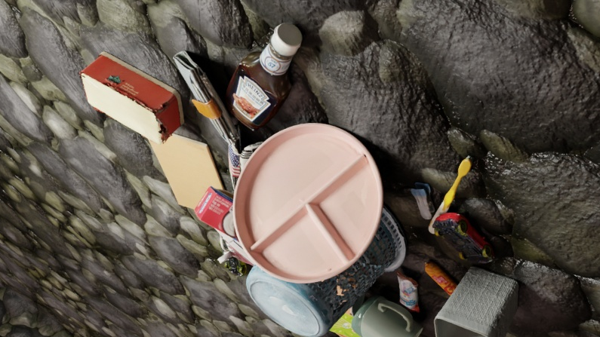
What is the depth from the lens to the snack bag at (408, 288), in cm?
118.0
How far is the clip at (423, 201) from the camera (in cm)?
97.9
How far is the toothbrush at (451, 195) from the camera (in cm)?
94.8
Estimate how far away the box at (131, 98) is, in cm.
116.4
